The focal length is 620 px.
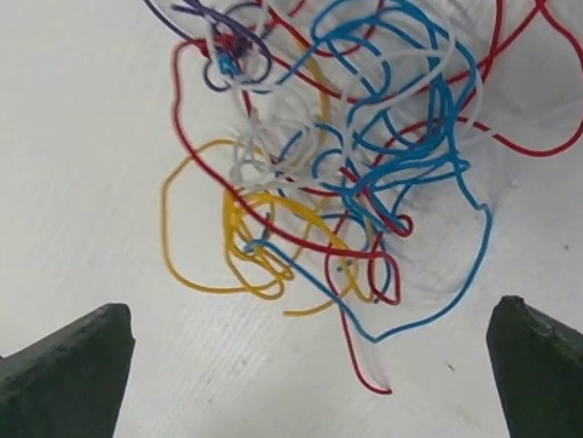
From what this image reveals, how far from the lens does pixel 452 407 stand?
262mm

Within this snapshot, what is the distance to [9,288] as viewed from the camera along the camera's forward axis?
1.113 ft

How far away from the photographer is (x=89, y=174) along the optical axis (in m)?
0.29

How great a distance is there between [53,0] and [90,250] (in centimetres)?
11.5

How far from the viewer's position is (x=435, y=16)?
0.692ft

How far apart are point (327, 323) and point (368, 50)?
0.12m

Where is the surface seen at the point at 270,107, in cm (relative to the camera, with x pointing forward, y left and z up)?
(24.5, 0.8, 4.4)

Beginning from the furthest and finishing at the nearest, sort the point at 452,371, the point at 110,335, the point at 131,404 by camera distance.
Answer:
the point at 131,404 > the point at 452,371 > the point at 110,335

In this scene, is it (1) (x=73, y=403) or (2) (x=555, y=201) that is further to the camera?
(2) (x=555, y=201)

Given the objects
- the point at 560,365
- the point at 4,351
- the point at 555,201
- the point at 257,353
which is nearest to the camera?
the point at 560,365

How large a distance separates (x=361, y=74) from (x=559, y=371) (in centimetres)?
14.6

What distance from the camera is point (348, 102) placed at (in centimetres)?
23.2

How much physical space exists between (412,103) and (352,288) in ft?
0.27

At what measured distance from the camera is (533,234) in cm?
22.4

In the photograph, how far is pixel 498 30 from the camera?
20.5 cm

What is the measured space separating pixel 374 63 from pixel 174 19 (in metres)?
0.08

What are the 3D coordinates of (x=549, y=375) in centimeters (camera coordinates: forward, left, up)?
(10.9, -4.7, -2.9)

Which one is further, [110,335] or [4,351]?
[4,351]

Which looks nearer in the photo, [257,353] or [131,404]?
[257,353]

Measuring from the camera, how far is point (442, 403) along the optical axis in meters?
0.26

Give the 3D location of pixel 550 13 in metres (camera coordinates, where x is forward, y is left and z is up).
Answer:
(0.197, -0.084, 0.066)

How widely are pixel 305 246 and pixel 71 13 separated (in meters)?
0.14

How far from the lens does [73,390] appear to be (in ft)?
0.37
